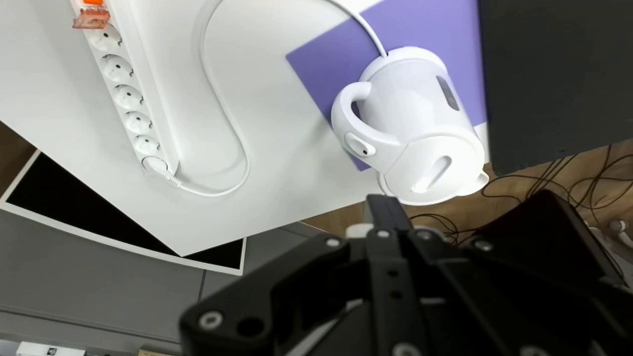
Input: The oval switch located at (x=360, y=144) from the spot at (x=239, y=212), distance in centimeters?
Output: Approximately 40.7cm.
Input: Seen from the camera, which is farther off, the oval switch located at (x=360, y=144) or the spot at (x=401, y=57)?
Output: The spot at (x=401, y=57) is more distant.
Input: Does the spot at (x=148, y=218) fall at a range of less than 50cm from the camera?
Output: No.
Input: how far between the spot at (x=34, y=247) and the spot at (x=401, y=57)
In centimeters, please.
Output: They're about 117.0cm apart.
